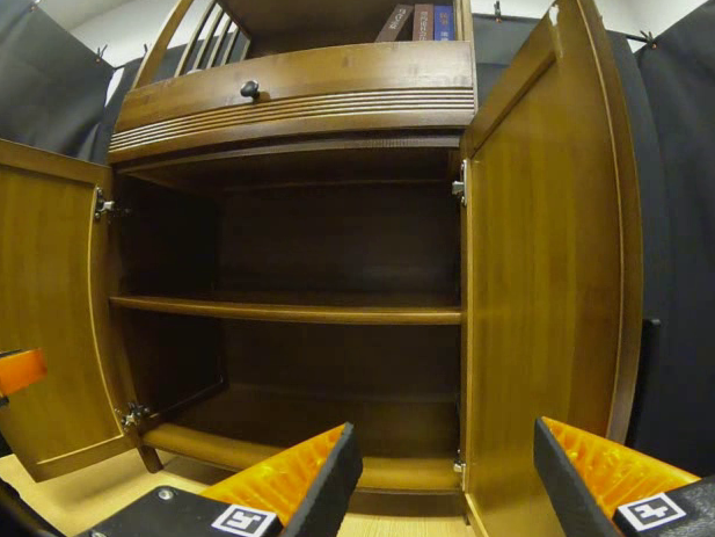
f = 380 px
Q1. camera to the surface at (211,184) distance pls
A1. Around 0.700 m

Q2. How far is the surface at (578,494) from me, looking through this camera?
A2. Around 0.074 m

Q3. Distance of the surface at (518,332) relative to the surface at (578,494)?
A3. Around 0.161 m

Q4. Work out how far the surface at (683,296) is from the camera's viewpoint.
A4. Around 0.697 m

